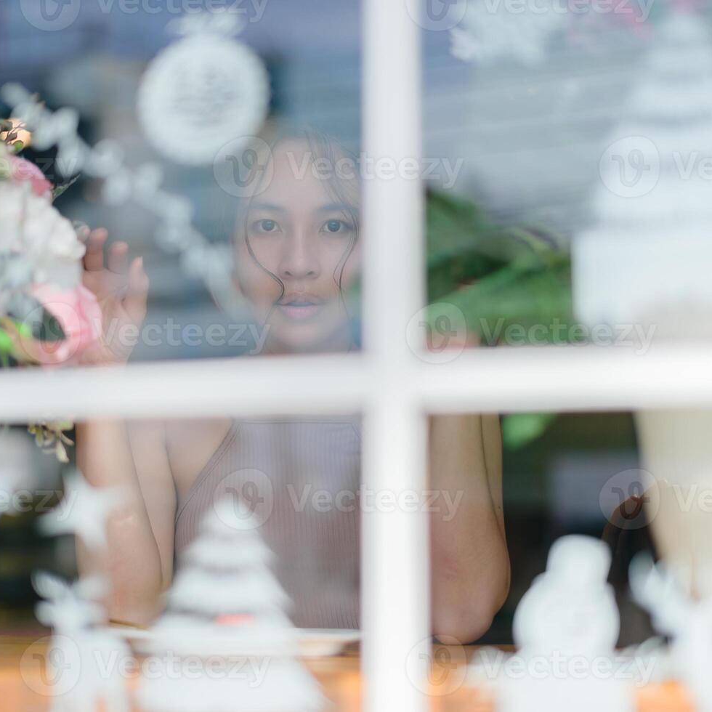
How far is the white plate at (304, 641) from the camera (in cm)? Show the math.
Edge pixels: (121, 638), (357, 643)
Actual size: about 24.7 cm
Size in pixels = sqrt((357 - 121)^2 + (643 - 638)^2) = 236 px
Focal length: about 890 px
Depth = focal length * actual size / size in pixels = 890 * 24.7 / 236 = 93.1 cm
